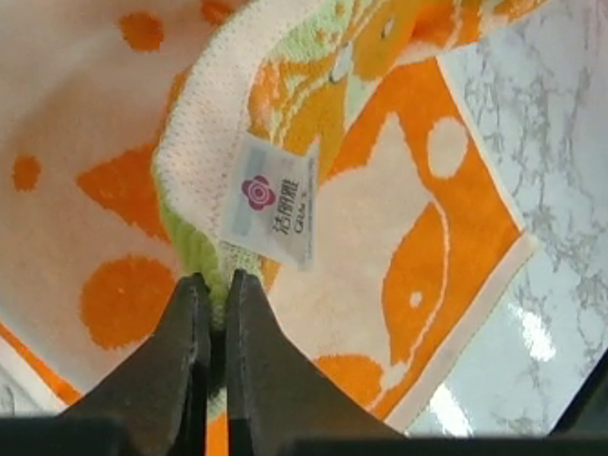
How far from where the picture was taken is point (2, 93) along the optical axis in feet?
0.76

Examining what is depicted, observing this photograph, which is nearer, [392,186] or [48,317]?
[48,317]

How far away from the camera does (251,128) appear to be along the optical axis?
0.544 feet

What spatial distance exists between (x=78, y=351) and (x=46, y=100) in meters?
0.09

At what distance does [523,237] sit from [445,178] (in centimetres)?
7.5

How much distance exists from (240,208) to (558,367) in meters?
0.35

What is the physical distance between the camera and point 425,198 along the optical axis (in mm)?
363

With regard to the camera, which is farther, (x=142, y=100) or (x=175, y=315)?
(x=142, y=100)

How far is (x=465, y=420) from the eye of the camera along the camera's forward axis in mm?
400

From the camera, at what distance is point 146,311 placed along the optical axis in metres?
0.26

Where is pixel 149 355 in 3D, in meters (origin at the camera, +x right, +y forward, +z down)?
(-0.022, 0.100, 0.018)

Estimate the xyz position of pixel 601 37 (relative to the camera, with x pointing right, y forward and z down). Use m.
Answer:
(0.181, 0.452, -0.117)

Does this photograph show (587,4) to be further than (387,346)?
Yes

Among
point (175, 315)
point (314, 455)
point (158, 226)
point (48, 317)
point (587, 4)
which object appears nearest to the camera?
point (314, 455)

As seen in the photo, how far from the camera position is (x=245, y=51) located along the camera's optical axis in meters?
0.17

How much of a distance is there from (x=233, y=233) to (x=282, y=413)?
0.235 feet

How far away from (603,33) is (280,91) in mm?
343

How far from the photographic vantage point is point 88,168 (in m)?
0.25

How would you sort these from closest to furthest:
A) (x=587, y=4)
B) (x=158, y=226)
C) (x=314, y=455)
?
1. (x=314, y=455)
2. (x=158, y=226)
3. (x=587, y=4)

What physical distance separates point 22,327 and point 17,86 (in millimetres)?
83

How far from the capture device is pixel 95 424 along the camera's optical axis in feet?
0.11

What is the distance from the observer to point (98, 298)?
252mm

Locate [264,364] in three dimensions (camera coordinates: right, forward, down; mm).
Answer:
(-6, 99, 19)
